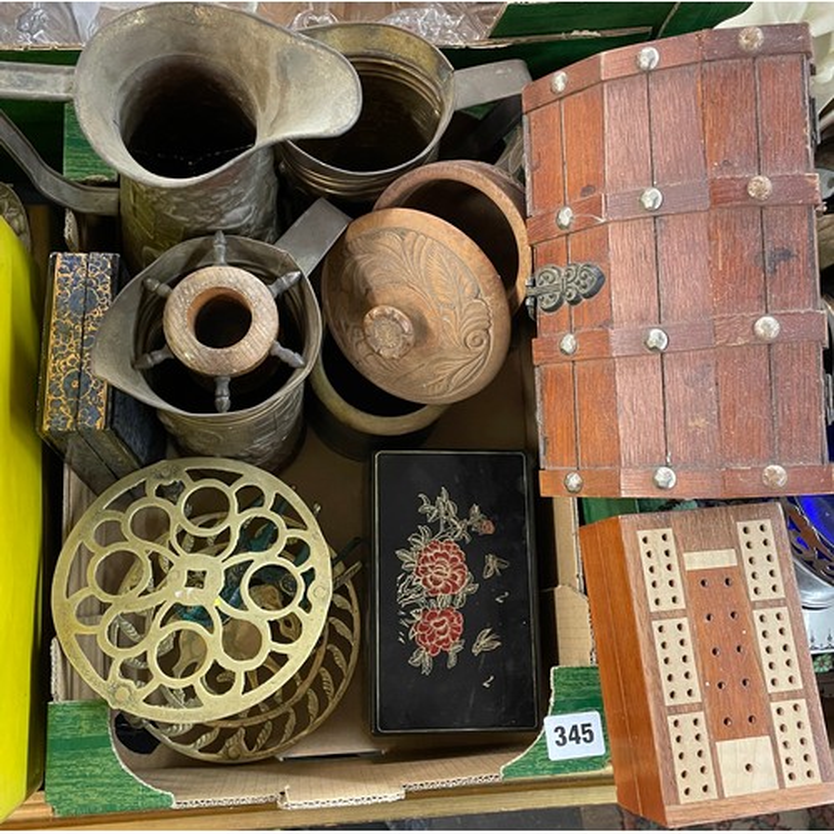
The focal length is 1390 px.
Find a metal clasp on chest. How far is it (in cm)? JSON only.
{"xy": [562, 286], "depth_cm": 78.5}
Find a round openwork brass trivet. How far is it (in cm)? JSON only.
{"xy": [192, 591], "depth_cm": 86.2}
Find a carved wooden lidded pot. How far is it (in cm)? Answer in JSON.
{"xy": [416, 306], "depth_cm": 86.1}
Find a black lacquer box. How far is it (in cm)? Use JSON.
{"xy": [454, 594], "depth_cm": 93.4}
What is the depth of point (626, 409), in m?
0.75
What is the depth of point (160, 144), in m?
0.85
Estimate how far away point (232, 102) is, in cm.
82.1
